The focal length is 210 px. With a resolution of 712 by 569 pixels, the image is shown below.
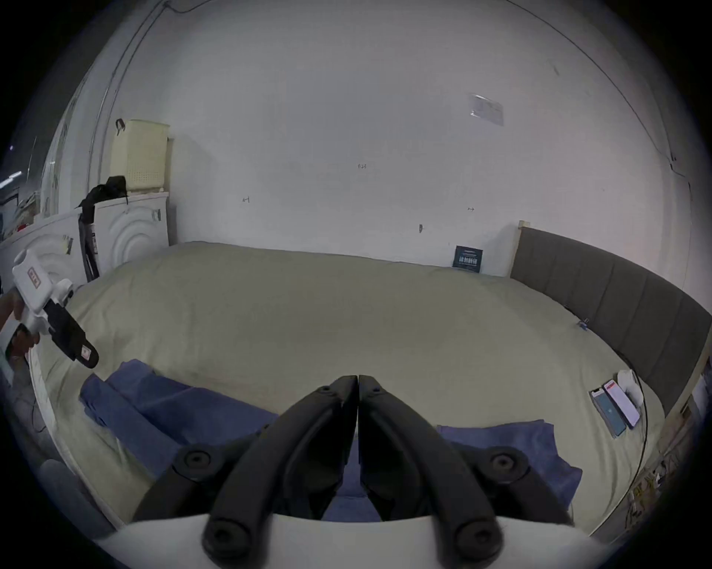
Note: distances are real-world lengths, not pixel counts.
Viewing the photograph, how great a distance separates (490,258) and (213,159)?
1753mm

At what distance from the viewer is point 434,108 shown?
0.798m

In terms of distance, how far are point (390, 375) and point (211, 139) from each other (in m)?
1.497

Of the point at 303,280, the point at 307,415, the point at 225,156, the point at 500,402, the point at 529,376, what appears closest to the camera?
the point at 307,415

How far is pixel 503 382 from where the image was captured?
297 mm

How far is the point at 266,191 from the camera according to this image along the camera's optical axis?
1002 mm

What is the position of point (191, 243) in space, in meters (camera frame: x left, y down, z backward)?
(1.019, -0.259, -1.031)

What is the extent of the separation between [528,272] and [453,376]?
2.924ft

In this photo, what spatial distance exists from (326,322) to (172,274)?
0.616m

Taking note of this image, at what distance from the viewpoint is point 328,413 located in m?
0.071

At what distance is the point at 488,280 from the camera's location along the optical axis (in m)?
0.865

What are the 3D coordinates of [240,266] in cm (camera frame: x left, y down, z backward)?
(44.2, -7.2, -73.1)

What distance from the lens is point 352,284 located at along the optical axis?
0.668m

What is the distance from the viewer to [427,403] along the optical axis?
267mm

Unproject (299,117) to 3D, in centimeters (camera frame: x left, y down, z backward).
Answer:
(29.4, -87.6, -84.9)

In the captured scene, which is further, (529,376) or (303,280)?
(303,280)

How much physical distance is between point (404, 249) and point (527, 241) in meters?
0.693

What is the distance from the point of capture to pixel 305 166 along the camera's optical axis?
95.2cm

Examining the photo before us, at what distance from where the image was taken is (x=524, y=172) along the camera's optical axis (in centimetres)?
86.6

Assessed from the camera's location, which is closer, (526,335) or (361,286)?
(526,335)

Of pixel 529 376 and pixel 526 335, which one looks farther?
pixel 526 335

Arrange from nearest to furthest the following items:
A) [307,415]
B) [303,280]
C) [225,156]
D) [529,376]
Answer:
[307,415], [529,376], [303,280], [225,156]

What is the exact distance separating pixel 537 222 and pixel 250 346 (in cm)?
155.1
